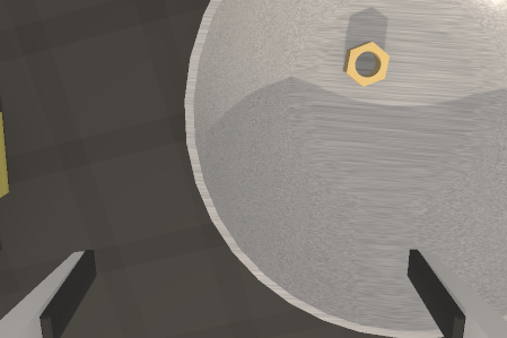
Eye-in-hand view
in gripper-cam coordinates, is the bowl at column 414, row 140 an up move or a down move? Up.
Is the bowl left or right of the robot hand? Right.
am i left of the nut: Yes.
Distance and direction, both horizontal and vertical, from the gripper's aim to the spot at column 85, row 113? 0.075 m left, 0.021 m up.
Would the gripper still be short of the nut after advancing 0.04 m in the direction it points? Yes.
